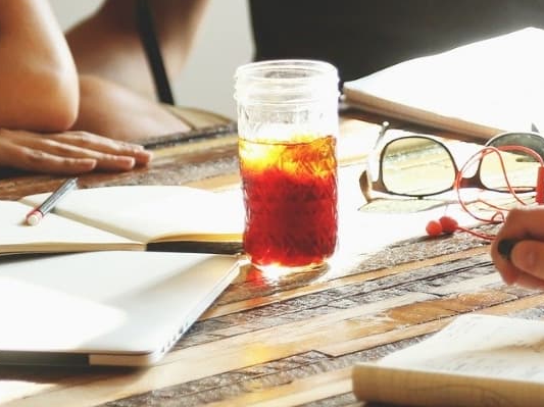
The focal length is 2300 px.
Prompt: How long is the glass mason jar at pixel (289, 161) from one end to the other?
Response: about 0.13 m

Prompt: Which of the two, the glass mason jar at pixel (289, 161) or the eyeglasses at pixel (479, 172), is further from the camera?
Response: the eyeglasses

